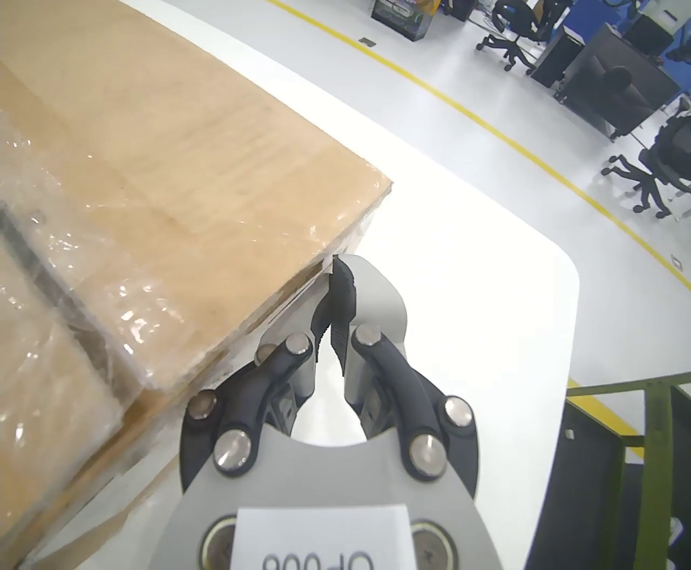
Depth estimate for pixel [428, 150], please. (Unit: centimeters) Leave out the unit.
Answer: 147.8
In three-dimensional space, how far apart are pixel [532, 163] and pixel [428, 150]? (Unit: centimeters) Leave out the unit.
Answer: 88.6
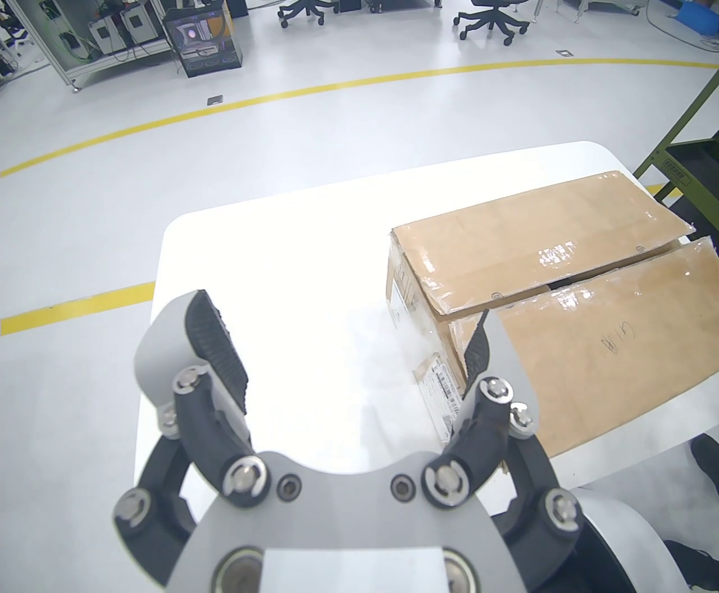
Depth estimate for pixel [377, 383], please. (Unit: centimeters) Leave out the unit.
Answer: 37.7
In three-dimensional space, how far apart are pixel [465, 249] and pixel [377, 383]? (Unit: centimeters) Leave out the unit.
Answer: 21.5
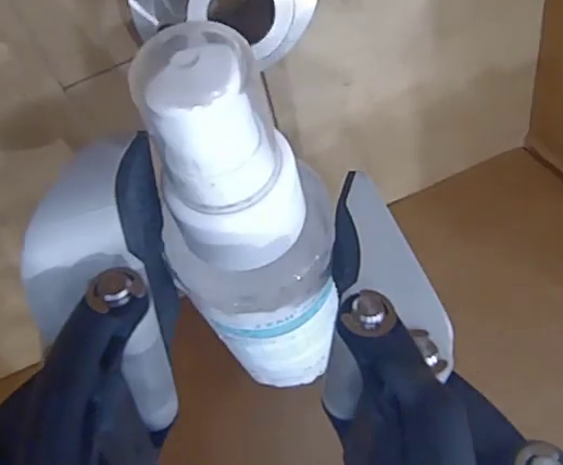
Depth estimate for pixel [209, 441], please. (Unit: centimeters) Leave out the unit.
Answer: 20.3
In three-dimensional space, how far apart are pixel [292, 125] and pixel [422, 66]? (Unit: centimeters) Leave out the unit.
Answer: 5.5
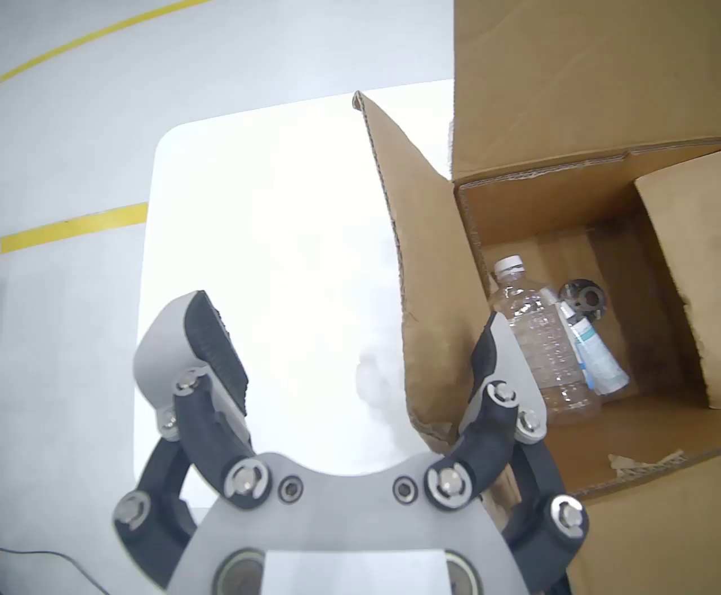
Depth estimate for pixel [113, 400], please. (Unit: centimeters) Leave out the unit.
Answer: 97.9
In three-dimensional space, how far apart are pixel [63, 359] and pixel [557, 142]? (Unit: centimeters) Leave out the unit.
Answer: 162.6
